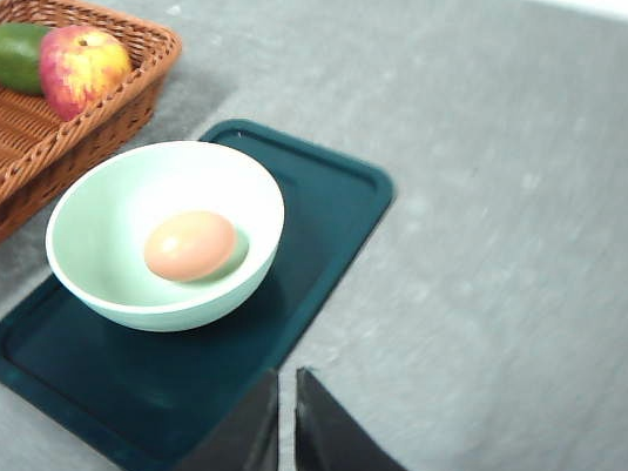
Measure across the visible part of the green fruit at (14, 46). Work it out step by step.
Real size ≈ 5.3 cm
Edges: (10, 87), (17, 23)
Size in pixels = √((17 − 10)² + (87 − 23)²) = 64 px
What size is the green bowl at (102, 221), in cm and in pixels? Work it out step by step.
Real size ≈ 13.1 cm
Edges: (46, 236), (279, 236)
Size in pixels = 279 − 46 = 233 px
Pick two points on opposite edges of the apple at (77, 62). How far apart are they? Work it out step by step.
Real size ≈ 6.8 cm
Edges: (42, 88), (113, 37)
Size in pixels = √((113 − 42)² + (88 − 37)²) = 87 px
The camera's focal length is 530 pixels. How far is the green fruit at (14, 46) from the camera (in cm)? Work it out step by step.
Distance from the camera = focal length × real size ÷ size in pixels = 530 × 5.3 ÷ 64 = 43.9 cm
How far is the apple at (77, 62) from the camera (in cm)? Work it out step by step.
Distance from the camera = focal length × real size ÷ size in pixels = 530 × 6.8 ÷ 87 = 41.4 cm
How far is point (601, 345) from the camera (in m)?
0.317
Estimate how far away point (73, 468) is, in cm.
28.0
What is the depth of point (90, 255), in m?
0.326
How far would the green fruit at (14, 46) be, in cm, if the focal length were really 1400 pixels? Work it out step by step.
Distance from the camera = focal length × real size ÷ size in pixels = 1400 × 5.3 ÷ 64 = 115.9 cm
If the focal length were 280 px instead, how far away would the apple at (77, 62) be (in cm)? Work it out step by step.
Distance from the camera = focal length × real size ÷ size in pixels = 280 × 6.8 ÷ 87 = 21.9 cm
